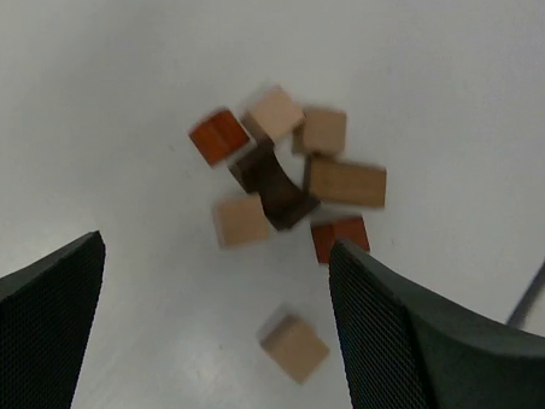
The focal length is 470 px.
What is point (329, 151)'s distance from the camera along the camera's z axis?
333 millimetres

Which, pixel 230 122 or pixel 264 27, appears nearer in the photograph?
pixel 230 122

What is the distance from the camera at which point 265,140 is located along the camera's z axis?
0.321 meters

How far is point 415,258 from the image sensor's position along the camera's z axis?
36.1 cm

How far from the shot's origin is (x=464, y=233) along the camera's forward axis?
37.4 centimetres

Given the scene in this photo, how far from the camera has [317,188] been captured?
334 millimetres

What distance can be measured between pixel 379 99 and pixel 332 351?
0.626 ft

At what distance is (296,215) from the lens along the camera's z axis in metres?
0.324

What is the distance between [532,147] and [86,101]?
35.0 cm

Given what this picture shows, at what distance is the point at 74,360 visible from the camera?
4.81 inches

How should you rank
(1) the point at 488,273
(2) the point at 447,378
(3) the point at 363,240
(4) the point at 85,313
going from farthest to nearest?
(1) the point at 488,273 → (3) the point at 363,240 → (4) the point at 85,313 → (2) the point at 447,378

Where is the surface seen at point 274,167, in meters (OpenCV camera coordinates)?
(0.001, -0.026, 0.329)

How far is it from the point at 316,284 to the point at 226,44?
18.7 cm

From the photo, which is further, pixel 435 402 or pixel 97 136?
pixel 97 136

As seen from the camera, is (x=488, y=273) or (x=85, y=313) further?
(x=488, y=273)

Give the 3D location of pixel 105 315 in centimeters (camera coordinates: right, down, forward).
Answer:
(-11.0, 7.3, 30.5)

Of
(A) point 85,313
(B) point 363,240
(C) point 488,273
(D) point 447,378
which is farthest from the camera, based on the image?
(C) point 488,273

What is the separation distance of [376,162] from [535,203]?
0.138 metres

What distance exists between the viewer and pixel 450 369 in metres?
0.069

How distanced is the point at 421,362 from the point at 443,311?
0.59 inches

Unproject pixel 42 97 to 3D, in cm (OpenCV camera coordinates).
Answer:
(-15.8, -7.4, 30.9)

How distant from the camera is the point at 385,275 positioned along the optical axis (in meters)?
0.111

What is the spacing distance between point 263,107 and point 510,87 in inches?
8.61
